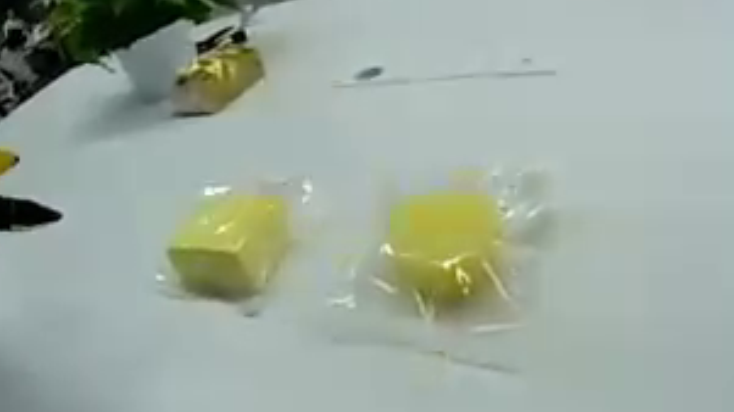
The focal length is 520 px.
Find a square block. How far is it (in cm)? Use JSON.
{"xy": [228, 242], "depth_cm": 39.0}
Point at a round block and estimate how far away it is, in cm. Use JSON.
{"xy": [447, 242], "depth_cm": 31.6}
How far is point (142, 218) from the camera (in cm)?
56.6
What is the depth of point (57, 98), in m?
1.50
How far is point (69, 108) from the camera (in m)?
1.27
